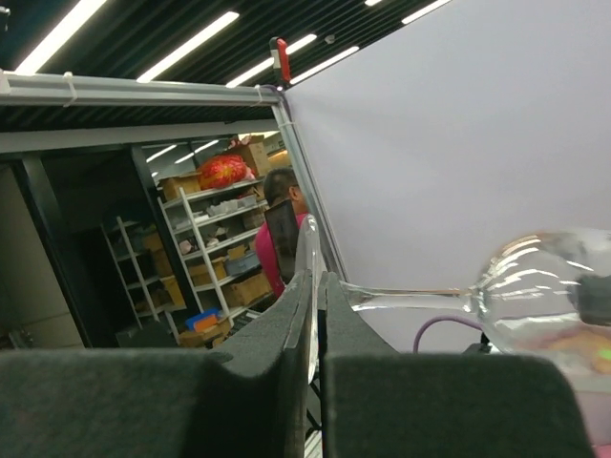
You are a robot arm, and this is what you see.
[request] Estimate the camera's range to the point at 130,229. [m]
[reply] 4.602 meters
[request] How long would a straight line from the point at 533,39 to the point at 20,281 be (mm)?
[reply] 4824 millimeters
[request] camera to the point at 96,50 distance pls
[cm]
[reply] 277.7 centimeters
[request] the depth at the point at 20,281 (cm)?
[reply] 420.4 centimeters
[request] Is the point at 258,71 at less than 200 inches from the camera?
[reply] yes
